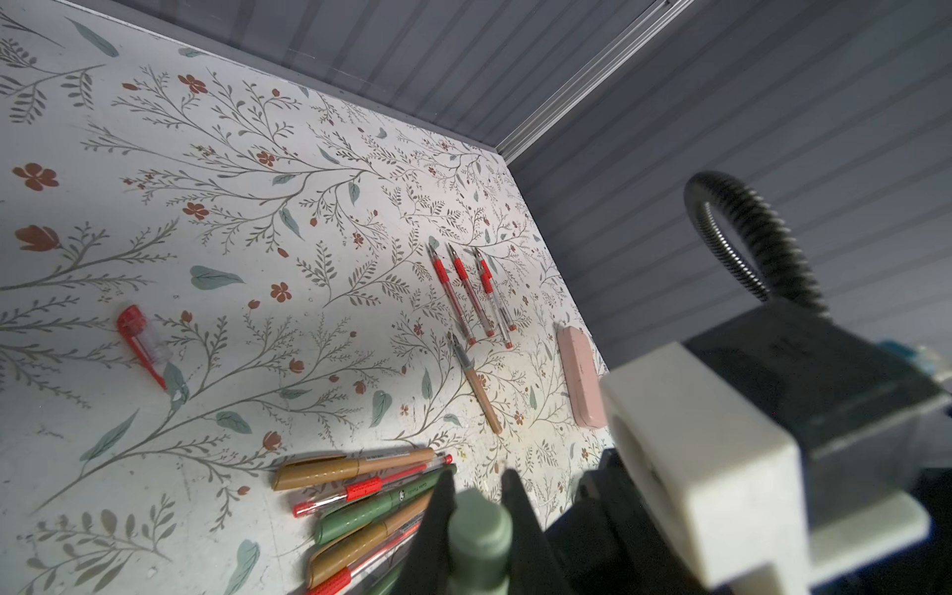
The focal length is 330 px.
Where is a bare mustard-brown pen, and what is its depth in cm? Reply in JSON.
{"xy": [312, 472], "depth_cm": 23.0}
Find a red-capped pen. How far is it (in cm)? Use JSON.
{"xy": [365, 488], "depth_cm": 25.2}
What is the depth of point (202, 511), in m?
0.193
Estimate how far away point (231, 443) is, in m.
0.215
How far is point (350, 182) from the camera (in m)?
0.388
